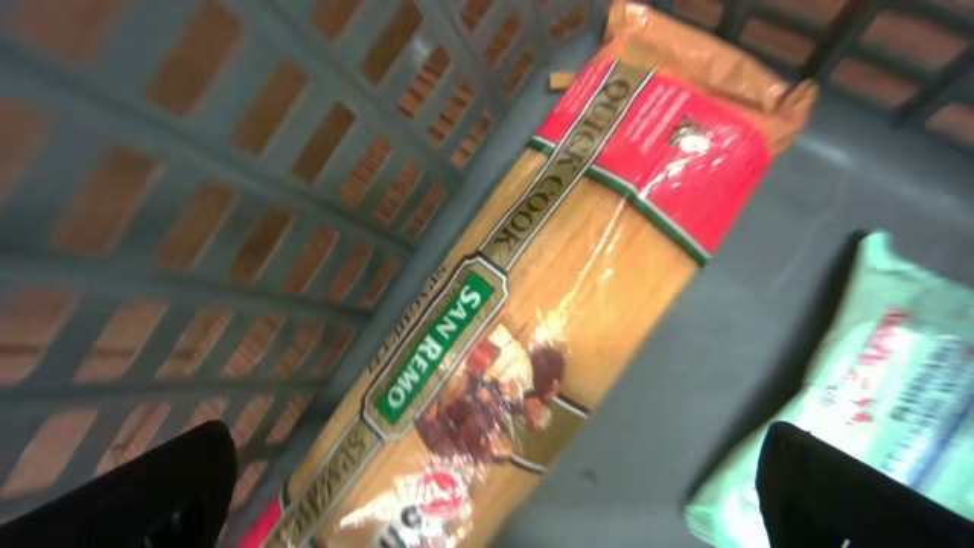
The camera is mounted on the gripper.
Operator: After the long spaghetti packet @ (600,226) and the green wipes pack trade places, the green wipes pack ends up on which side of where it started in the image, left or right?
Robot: left
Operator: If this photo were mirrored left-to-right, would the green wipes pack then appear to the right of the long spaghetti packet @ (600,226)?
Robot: no
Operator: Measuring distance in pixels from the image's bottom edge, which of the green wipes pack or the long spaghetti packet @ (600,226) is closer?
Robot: the green wipes pack
